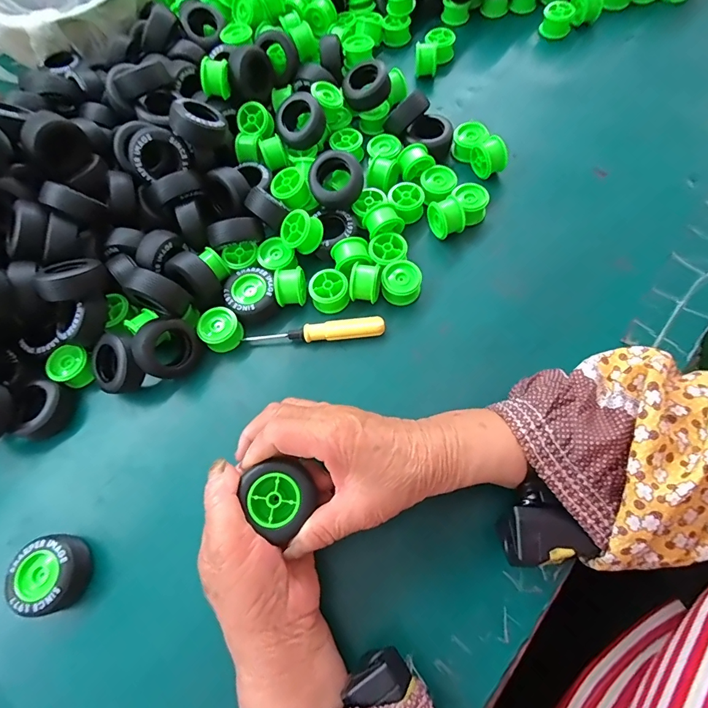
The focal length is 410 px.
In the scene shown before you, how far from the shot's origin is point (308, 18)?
0.48 m

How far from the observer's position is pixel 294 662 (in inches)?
8.59

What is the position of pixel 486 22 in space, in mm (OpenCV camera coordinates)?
(168, -421, 519)

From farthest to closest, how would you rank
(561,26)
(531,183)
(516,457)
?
(561,26)
(531,183)
(516,457)

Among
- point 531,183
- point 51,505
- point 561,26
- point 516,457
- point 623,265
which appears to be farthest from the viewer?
point 561,26

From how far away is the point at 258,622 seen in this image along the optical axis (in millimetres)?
215

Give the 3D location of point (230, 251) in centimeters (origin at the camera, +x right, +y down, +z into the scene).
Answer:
(-11.4, -9.5, 37.7)

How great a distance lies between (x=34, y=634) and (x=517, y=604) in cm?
32.6

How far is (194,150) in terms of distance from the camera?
37.8cm

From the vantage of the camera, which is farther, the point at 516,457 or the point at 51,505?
the point at 51,505

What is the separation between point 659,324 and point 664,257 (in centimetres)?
6.6

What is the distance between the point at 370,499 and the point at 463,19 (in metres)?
0.59

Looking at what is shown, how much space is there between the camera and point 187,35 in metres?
0.45

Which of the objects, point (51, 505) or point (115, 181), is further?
point (115, 181)

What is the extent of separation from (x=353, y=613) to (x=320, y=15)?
0.60m

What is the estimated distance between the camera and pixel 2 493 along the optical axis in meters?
0.33

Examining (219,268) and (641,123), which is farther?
(641,123)

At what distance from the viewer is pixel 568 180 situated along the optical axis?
40.5 cm

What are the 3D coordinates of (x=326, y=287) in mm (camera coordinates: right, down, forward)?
(-24, -58, 353)

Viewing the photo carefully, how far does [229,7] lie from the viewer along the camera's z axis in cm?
46.6

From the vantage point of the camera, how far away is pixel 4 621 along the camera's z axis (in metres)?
0.29

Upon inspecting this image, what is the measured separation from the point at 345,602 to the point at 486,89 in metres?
0.52

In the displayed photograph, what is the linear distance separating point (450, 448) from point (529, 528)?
0.06 m
